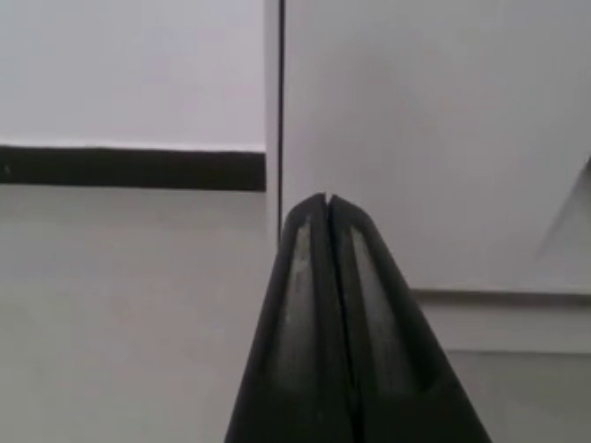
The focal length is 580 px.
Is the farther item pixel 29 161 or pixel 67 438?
pixel 29 161

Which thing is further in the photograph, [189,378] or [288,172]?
[189,378]

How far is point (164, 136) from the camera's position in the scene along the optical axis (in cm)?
72.1

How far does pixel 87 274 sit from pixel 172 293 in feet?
0.355

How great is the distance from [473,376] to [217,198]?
381 mm

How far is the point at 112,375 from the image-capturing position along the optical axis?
2.012 feet

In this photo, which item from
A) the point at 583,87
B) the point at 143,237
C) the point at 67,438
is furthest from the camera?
the point at 143,237

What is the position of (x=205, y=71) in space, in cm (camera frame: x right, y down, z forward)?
(-10.3, -16.9, 65.7)

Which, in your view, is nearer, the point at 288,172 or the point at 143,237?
the point at 288,172

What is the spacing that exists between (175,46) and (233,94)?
8.5cm

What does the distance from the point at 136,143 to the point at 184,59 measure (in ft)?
0.454

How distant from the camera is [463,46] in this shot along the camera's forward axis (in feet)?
1.168

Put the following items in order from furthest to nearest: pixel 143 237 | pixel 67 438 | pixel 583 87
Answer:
1. pixel 143 237
2. pixel 67 438
3. pixel 583 87

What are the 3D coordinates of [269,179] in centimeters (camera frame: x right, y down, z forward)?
(-2.1, -3.1, 43.6)

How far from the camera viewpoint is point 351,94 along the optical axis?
0.380 metres

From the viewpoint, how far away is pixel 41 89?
26.39 inches

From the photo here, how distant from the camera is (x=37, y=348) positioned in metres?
0.628

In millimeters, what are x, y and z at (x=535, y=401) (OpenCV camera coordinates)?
(256, 193, 615)

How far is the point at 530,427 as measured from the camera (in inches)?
23.49

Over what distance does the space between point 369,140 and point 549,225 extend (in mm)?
181

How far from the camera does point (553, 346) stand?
2.128 ft

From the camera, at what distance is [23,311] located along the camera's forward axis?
654 millimetres

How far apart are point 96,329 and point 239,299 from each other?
166mm
